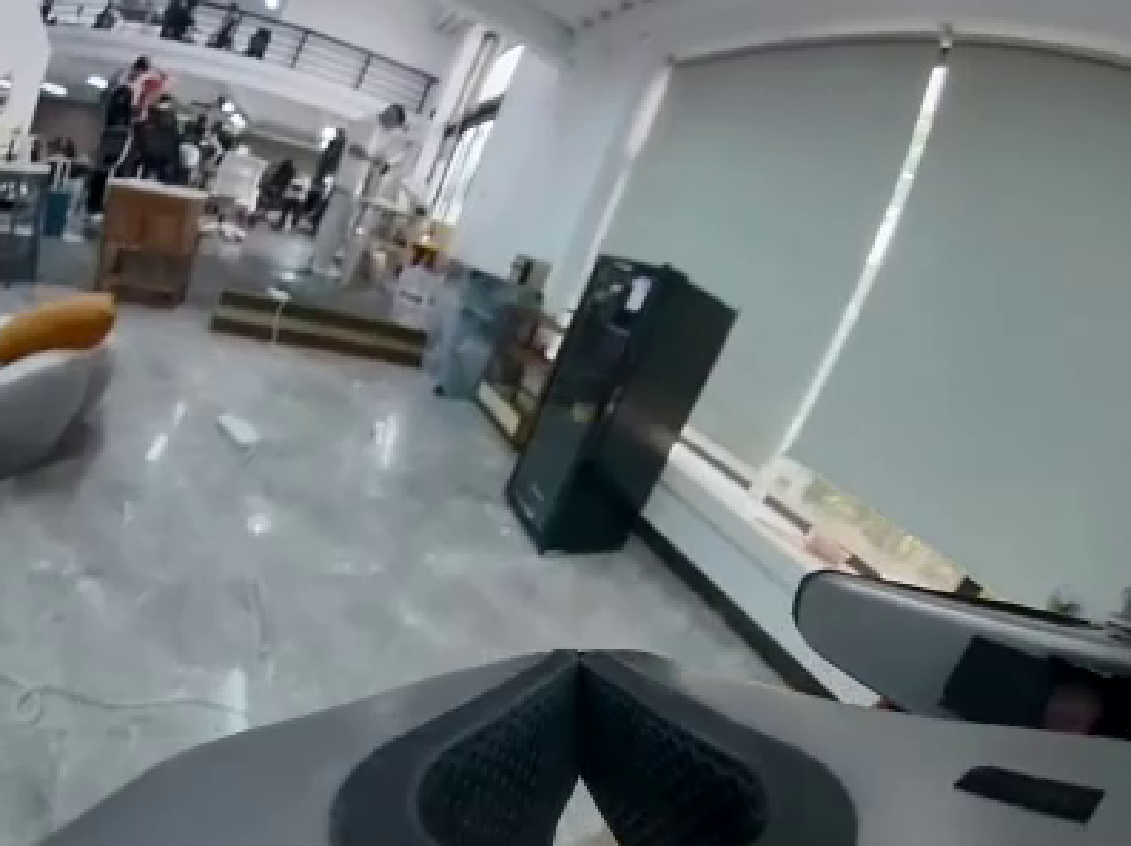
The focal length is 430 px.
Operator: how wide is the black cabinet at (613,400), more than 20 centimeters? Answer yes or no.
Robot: yes
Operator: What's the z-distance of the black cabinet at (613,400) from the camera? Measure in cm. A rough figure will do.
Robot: 134 centimeters
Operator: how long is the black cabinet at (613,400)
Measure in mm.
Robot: 1033 millimeters
